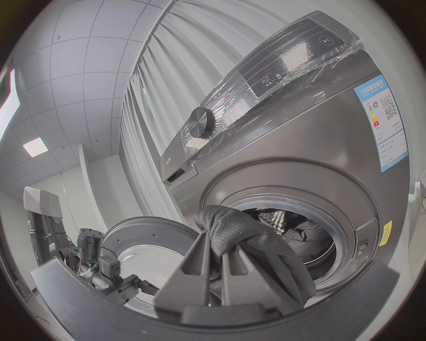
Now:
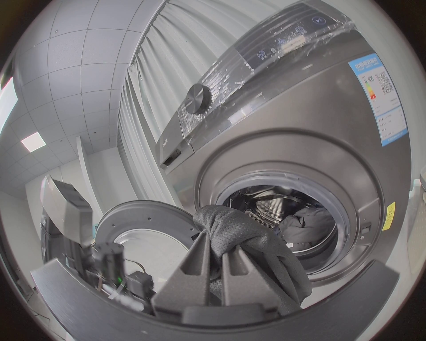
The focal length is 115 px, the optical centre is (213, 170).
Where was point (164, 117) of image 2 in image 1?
[167, 129]
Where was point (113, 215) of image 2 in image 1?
[118, 231]
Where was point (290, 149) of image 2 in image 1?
[292, 175]
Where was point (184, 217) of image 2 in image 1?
[188, 233]
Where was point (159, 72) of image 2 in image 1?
[161, 83]
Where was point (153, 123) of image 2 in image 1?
[156, 133]
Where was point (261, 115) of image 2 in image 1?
[264, 143]
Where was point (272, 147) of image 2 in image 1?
[274, 173]
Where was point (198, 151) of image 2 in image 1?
[202, 172]
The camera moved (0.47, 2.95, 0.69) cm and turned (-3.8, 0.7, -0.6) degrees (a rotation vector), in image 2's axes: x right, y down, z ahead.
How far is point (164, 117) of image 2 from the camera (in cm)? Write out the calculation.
In image 1: (167, 129)
Lens distortion: too large to triangulate
Depth by eye ≈ 106.4 cm
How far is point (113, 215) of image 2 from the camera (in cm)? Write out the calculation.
In image 1: (118, 231)
Lens distortion: too large to triangulate
Depth by eye ≈ 26.5 cm
